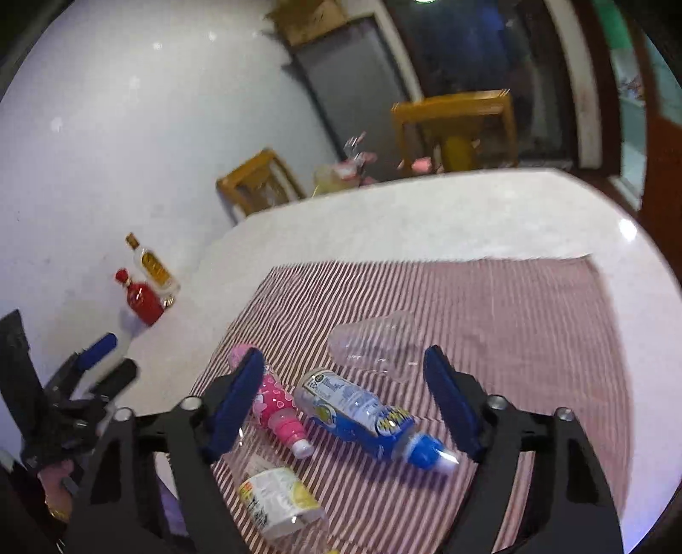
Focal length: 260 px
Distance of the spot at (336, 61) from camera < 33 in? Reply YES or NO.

NO.

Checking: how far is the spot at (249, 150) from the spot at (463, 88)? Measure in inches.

The distance is about 79.6 in.

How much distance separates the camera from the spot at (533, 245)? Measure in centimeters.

31.8 cm or so.

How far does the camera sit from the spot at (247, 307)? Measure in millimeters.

Looks like 484 mm.

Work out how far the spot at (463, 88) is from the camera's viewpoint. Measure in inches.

68.2 in.

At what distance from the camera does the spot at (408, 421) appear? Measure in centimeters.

Estimated at 18.8 cm.

